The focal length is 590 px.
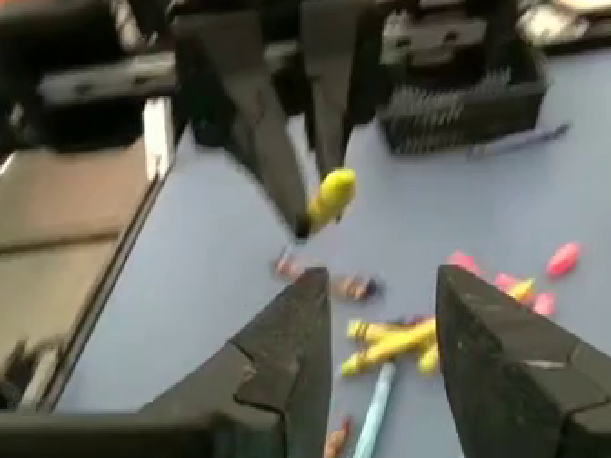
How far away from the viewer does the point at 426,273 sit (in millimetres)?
412

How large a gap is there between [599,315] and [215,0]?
0.284 m

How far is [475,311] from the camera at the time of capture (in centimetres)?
8.4

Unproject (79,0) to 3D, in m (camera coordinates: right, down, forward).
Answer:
(-0.074, -0.075, 0.192)

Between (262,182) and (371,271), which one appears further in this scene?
(371,271)

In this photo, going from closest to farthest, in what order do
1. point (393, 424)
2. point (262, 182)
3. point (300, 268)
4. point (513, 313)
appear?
point (513, 313)
point (262, 182)
point (393, 424)
point (300, 268)

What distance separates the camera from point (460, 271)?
10.2 cm

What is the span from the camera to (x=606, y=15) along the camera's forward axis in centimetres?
62.0

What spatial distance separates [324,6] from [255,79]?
0.113ft

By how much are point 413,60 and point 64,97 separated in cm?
13.7

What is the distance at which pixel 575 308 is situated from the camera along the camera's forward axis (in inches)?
14.07

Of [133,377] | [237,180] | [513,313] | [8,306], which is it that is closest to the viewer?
[513,313]

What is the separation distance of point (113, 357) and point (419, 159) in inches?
11.79

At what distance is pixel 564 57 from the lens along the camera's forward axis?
603 mm

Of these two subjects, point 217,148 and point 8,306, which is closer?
point 217,148

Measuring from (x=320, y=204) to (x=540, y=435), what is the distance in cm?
10.6

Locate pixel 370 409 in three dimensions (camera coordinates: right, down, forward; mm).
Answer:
(37, 101, 334)

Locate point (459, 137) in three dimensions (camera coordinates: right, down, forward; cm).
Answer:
(13.5, -8.1, 51.2)

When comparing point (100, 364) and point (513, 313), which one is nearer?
point (513, 313)

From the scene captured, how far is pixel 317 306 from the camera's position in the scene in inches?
3.45

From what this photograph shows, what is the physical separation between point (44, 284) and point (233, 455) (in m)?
2.095

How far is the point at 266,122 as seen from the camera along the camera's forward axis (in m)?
0.183

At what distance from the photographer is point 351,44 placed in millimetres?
194
